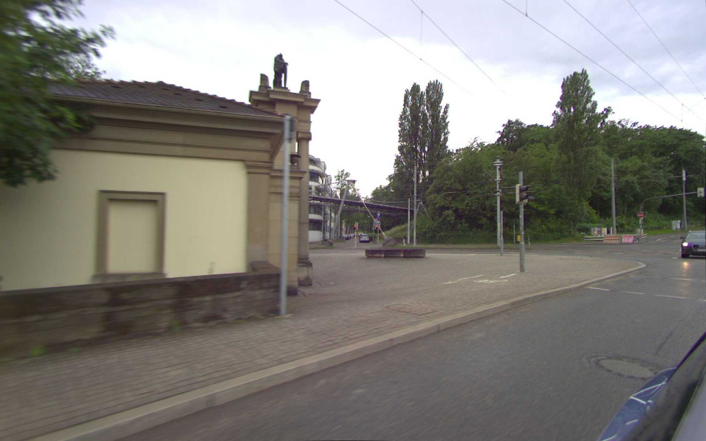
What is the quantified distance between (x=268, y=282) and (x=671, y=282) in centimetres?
1204

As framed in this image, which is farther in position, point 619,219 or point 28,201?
point 619,219

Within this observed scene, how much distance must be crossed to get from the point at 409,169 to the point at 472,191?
25810 mm

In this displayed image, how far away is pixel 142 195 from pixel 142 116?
1.50 meters

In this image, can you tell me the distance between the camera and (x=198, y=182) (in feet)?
25.3

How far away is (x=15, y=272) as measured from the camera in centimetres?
670

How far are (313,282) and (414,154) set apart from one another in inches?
2392

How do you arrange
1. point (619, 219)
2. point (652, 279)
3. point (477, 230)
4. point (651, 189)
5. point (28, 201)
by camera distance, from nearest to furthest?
point (28, 201) → point (652, 279) → point (477, 230) → point (619, 219) → point (651, 189)

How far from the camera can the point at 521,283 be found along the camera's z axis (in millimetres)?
8703

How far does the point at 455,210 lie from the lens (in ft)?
175

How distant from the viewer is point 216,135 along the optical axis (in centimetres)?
779

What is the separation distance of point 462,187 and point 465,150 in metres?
5.33

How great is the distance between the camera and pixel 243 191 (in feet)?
26.3

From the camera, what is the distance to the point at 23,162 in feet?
19.5

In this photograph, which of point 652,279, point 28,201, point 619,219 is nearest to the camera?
point 28,201

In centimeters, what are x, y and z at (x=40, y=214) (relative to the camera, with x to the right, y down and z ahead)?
(-579, -3, 687)

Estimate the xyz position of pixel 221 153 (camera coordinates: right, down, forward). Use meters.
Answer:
(-2.72, -1.29, 7.80)

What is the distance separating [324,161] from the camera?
255 ft

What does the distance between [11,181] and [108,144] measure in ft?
5.57

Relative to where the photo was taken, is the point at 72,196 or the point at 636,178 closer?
the point at 72,196

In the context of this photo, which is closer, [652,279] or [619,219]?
[652,279]

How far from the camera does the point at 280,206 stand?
13709 millimetres

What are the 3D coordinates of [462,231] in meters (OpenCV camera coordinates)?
(15.80, 2.01, 50.50)
